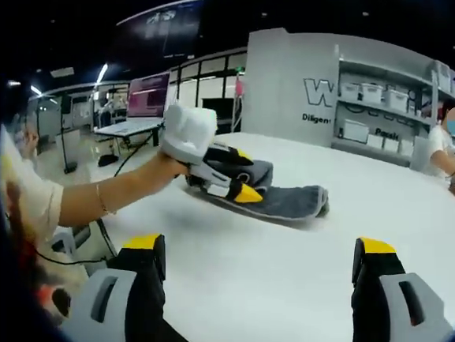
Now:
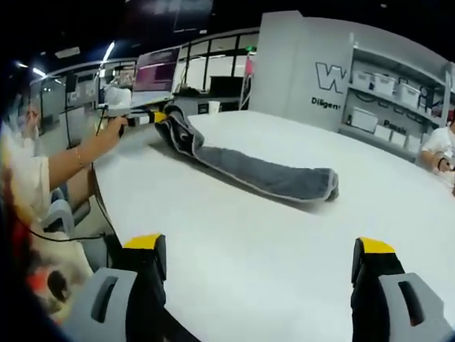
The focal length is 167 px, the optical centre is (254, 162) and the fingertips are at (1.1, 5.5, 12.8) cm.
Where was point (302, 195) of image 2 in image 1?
[292, 213]
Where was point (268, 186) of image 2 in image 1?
[260, 207]
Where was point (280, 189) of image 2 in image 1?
[271, 209]
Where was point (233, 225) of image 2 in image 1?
[229, 246]
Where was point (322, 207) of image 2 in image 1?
[313, 223]
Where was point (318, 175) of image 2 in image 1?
[307, 193]
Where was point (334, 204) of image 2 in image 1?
[326, 220]
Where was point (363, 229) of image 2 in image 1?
[360, 233]
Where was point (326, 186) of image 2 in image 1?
[315, 203]
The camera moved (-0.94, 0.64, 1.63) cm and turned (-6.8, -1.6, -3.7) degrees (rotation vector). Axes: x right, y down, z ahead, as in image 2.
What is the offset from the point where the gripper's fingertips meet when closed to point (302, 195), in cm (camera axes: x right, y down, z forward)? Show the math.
Same point in image 1: (292, 213)
Lens distortion: small
With the camera's turn undone = (292, 213) rotated by (6.8, 1.6, 3.7) degrees = (293, 195)
Parallax in x = 293 − 302 = -9 px, too small to triangulate
Estimated depth ≈ 29.1 cm
Right of the camera ≈ 8.7 cm
Down from the camera ≈ 5.9 cm
From the fingertips = (right, down, depth) − fingertips = (8.7, 5.9, 29.1) − (1.1, 5.5, 12.8) = (7.6, 0.4, 16.3) cm
Would the fingertips close on that exact spot? no
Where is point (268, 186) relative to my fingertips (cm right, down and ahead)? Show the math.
Same point in image 1: (260, 207)
Lens distortion: small
With the camera's turn undone = (260, 207) rotated by (6.8, 1.6, 3.7) degrees = (262, 187)
Parallax in x = 262 − 268 = -6 px, too small to triangulate
Estimated depth ≈ 31.4 cm
Right of the camera = (x − centre x) × depth / focal length = (268 − 254) × 31.4 / 167 = 2.6 cm
Down from the camera = (y − centre y) × depth / focal length = (186 − 162) × 31.4 / 167 = 4.5 cm
From the fingertips = (right, down, depth) − fingertips = (2.6, 4.5, 31.4) − (1.1, 5.5, 12.8) = (1.5, -1.0, 18.6) cm
Would the fingertips close on that exact spot? no
